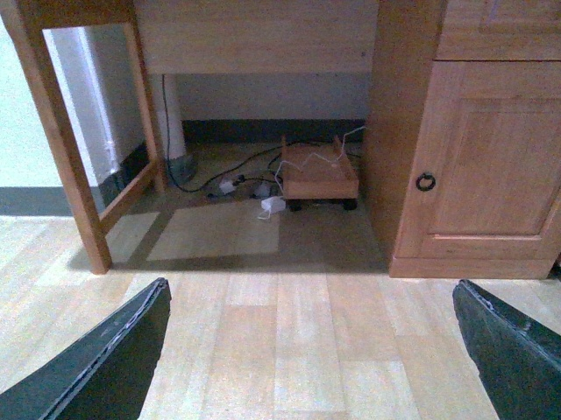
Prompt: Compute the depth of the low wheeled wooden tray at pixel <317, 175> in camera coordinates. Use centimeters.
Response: The camera is 124.0cm from the low wheeled wooden tray at pixel <317, 175>.

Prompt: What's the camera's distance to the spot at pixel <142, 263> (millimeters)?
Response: The camera is 963mm from the spot at pixel <142, 263>.

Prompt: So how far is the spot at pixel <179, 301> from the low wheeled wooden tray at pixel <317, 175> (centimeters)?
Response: Around 64.9cm, point to point.

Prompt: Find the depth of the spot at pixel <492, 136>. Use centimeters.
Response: It's 72.0cm away.

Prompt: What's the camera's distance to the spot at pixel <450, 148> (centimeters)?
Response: That's 73.6cm.

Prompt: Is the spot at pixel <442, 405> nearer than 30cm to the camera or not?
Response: no

